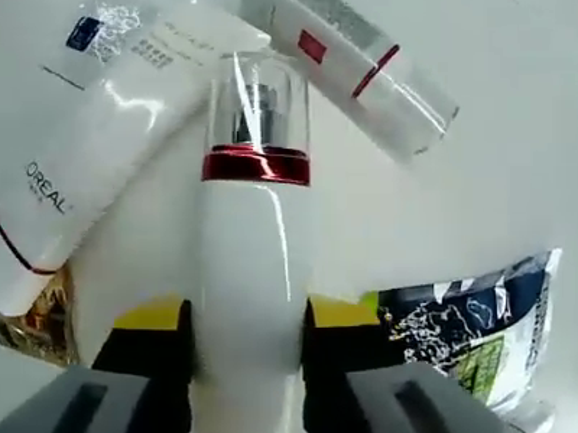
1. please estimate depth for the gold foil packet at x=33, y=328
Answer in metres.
around 0.112 metres
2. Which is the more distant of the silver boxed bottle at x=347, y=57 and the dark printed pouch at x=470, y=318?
the dark printed pouch
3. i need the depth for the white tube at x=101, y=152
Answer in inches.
around 4.0 inches
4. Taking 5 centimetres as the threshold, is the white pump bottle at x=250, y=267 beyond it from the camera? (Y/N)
Y
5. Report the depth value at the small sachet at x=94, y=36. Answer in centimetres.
around 12.4 centimetres
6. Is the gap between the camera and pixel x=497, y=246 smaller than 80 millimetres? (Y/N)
N
